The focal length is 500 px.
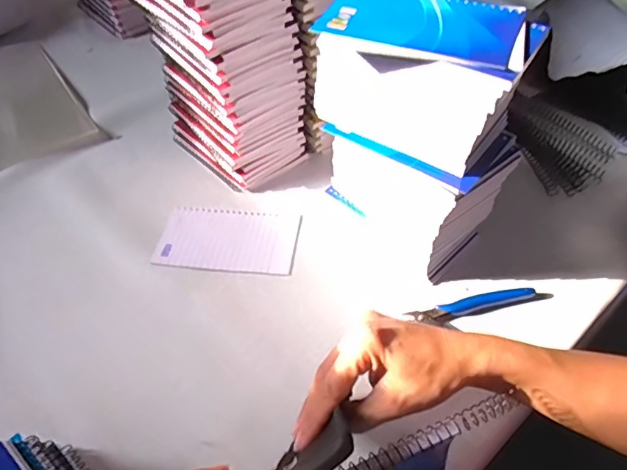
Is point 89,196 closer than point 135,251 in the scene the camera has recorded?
No

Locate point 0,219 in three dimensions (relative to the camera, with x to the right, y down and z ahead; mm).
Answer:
(-303, -13, 526)

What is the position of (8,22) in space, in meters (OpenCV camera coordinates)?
(-0.414, -0.290, 0.759)

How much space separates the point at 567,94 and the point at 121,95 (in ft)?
1.822

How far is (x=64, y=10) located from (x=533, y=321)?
0.830 m

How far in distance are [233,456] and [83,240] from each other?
26.2 cm

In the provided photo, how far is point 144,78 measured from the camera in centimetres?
69.4

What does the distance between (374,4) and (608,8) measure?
1.209 ft

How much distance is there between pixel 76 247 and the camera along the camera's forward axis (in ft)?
1.638

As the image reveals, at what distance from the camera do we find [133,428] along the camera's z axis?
1.284 ft

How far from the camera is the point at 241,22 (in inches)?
17.31

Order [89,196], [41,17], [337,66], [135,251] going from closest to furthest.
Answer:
1. [337,66]
2. [135,251]
3. [89,196]
4. [41,17]

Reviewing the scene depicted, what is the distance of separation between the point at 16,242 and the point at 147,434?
241mm

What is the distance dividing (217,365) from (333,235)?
0.161 meters

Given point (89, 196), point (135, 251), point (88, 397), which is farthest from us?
point (89, 196)

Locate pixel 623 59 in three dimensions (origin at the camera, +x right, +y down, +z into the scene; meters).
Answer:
(0.338, -0.191, 0.523)

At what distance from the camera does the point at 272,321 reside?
44.3 cm

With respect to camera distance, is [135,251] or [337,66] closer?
[337,66]

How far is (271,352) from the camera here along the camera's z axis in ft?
1.387

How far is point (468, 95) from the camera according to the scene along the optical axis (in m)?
0.320

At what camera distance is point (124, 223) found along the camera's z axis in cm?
51.7

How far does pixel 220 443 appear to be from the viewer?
0.376 m

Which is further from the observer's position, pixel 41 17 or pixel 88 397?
pixel 41 17
